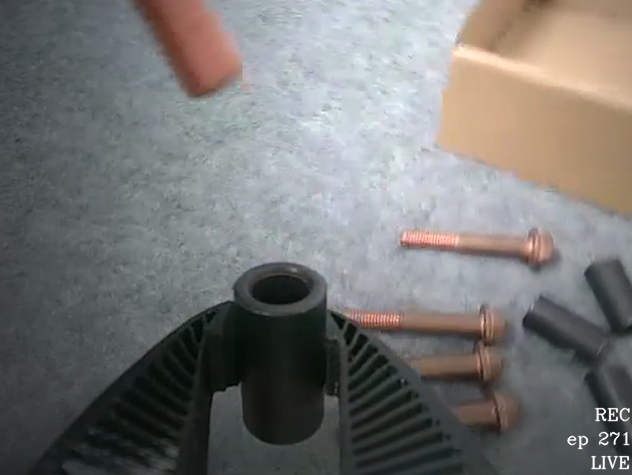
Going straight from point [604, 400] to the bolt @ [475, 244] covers 9.0 centimetres.
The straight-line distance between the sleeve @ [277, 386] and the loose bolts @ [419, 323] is 14.7 centimetres.
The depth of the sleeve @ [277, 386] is 12.4 centimetres.
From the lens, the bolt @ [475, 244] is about 28.5 centimetres away.
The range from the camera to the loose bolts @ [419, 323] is 25.9 centimetres.
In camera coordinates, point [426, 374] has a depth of 24.6 centimetres.
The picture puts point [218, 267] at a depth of 29.0 centimetres.
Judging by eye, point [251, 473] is 23.1 centimetres from the camera.
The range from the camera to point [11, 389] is 25.3 centimetres.
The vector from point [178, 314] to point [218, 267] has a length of 3.2 centimetres.
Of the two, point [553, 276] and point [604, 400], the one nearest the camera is point [604, 400].
